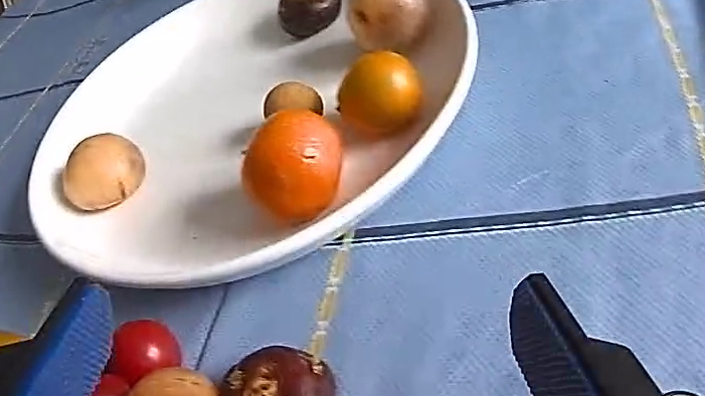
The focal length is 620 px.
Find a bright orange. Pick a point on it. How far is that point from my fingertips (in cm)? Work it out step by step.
Where the fingertips would meet: at (319, 292), depth ≈ 12.9 cm
Bright orange: at (293, 163), depth ≈ 24.2 cm
Forward = object depth − fingertip depth = 24.2 − 12.9 = 11.3 cm
Right of the fingertips ≈ -0.9 cm
Down from the fingertips ≈ -2.0 cm
Total distance = √(forward² + right² + down²) = √(11.3² + (-0.9)² + (-2.0)²) = 11.5 cm
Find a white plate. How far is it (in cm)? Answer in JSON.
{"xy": [110, 231], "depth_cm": 30.6}
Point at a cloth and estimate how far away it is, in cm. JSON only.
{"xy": [612, 90], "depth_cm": 26.9}
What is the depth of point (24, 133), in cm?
45.8
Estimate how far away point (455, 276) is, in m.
0.229
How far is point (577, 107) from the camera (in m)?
0.272
